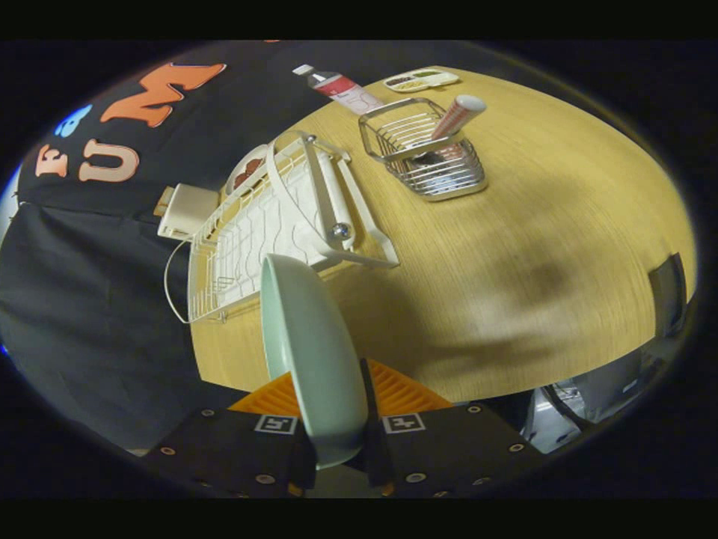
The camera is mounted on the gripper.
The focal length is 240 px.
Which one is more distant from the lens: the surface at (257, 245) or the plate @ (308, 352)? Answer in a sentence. As for the surface at (257, 245) and the plate @ (308, 352), the farther away is the surface at (257, 245).
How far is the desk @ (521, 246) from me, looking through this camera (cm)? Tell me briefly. The desk @ (521, 246) is at a depth of 18.1 centimetres.
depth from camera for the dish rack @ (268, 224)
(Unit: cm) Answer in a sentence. The camera is separated from the dish rack @ (268, 224) by 39.3 centimetres.
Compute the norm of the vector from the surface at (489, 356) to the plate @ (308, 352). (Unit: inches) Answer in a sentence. The straight-line distance between the surface at (489, 356) and the plate @ (308, 352) is 6.9 inches.
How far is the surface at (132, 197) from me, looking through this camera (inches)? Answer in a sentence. The distance between the lens and the surface at (132, 197) is 23.2 inches.
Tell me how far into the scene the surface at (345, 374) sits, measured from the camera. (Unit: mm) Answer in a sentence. Along the camera's viewing axis, the surface at (345, 374) is 86 millimetres out.
